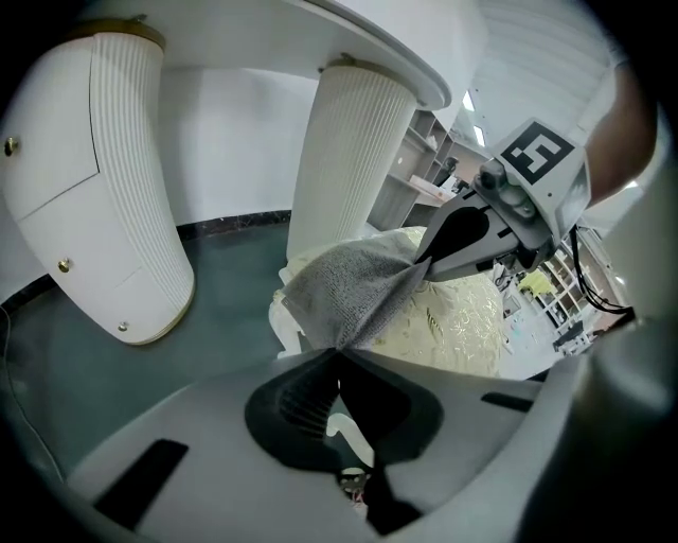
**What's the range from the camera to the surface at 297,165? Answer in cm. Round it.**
74 centimetres.

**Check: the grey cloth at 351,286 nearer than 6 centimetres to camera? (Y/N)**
N.

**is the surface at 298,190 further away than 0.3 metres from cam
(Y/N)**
Y.

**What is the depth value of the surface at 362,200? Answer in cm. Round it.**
49 centimetres.

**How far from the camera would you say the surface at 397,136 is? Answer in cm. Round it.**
35 centimetres.

